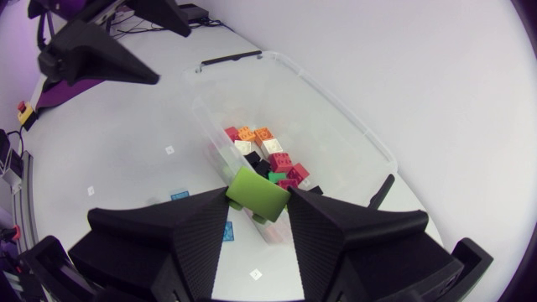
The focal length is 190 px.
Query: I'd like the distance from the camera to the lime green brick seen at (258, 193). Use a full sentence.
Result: From the lens, the lime green brick seen at (258, 193) is about 0.10 metres away.
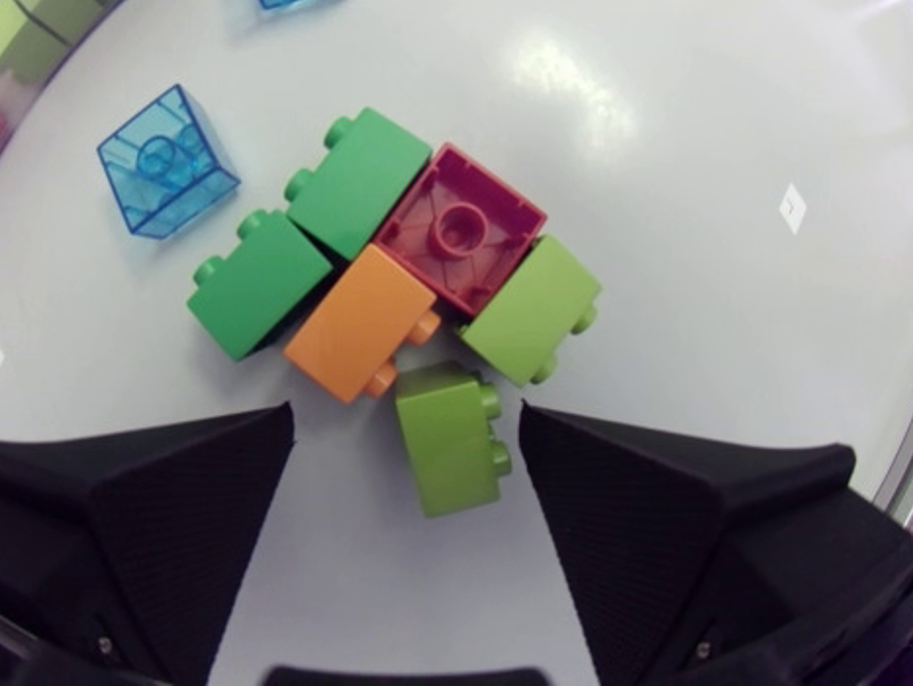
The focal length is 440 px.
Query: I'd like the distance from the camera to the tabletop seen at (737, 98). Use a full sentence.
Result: From the lens, the tabletop seen at (737, 98) is about 0.13 metres away.
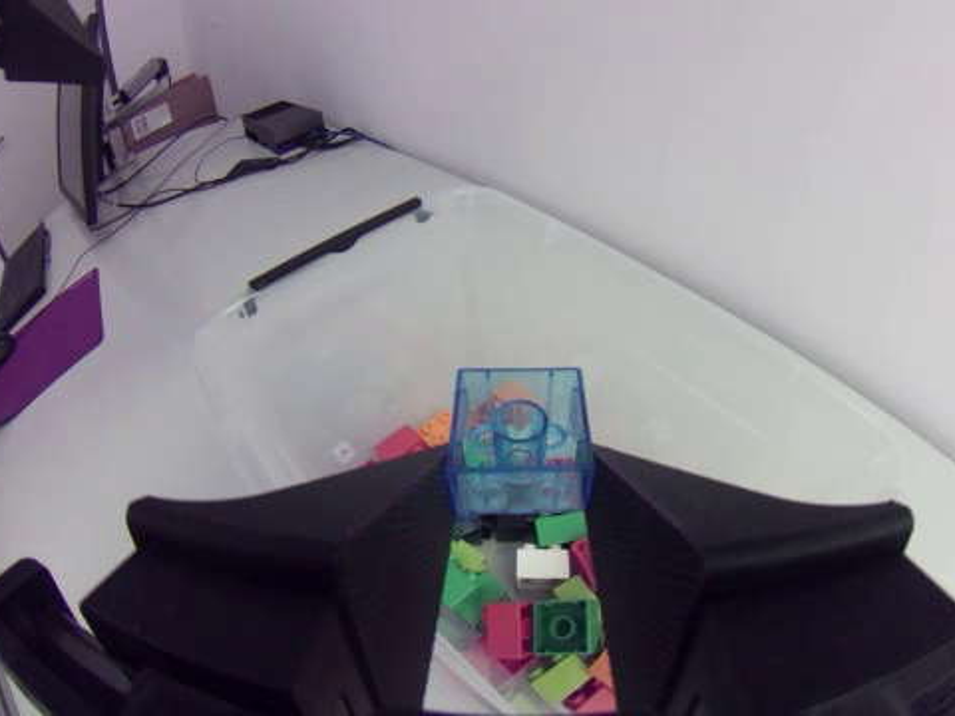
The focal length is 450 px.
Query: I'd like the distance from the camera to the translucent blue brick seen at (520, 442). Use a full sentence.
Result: From the lens, the translucent blue brick seen at (520, 442) is about 0.10 metres away.
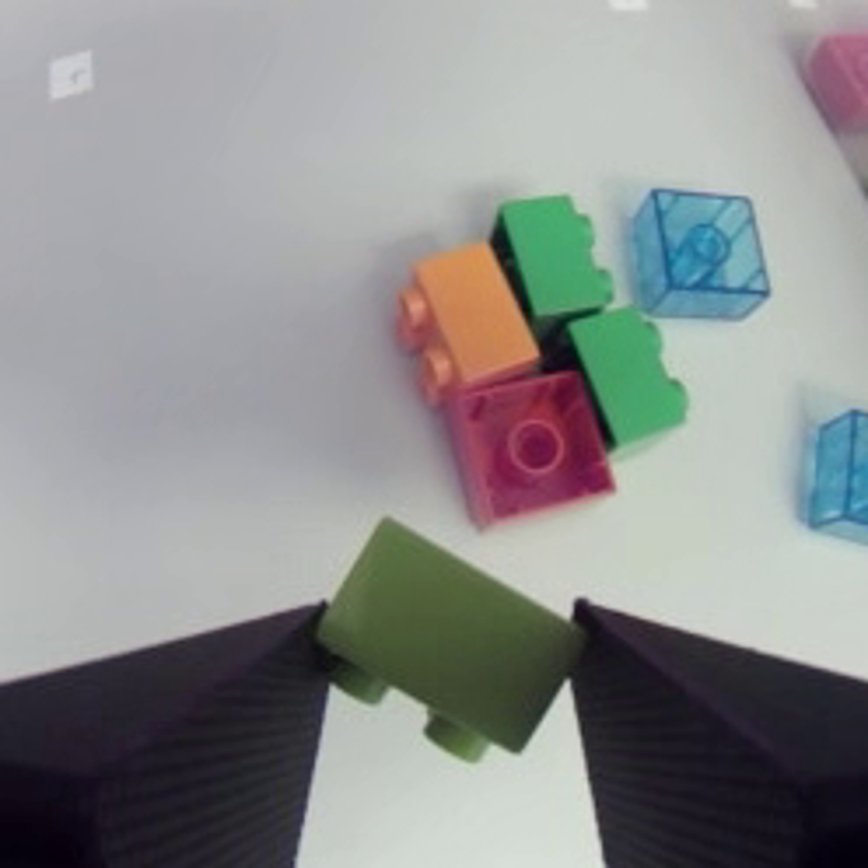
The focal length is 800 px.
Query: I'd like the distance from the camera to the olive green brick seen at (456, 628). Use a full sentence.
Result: From the lens, the olive green brick seen at (456, 628) is about 0.10 metres away.
